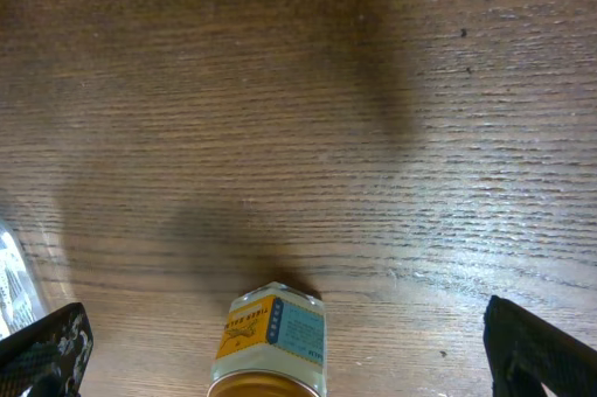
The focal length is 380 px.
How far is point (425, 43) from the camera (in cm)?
10.6
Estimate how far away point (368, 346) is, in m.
0.17
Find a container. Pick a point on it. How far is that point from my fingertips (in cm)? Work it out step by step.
Where the fingertips would meet: pixel (271, 324), depth ≈ 9.5 cm
Container: pixel (269, 363), depth ≈ 12.1 cm
Ahead = object depth - fingertip depth = 12.1 - 9.5 = 2.6 cm
Right of the fingertips ≈ -0.1 cm
Down from the fingertips ≈ 2.2 cm
Distance = sqrt(ahead^2 + right^2 + down^2) = sqrt(2.6^2 + (-0.1)^2 + 2.2^2) = 3.4 cm
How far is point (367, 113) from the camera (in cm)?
11.8
